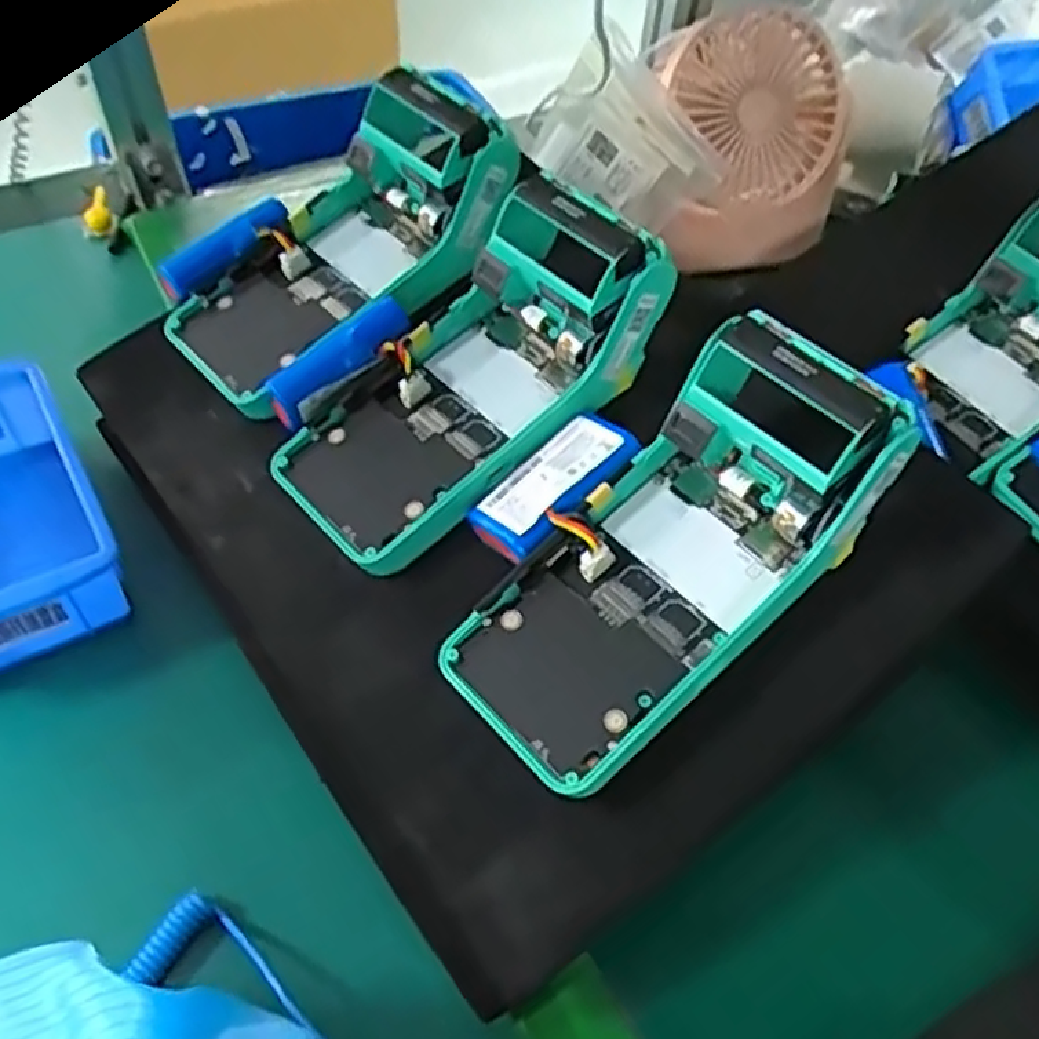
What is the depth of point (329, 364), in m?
0.368
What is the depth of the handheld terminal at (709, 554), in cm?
32.2
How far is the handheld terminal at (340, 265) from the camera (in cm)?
41.6
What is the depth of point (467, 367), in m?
0.343
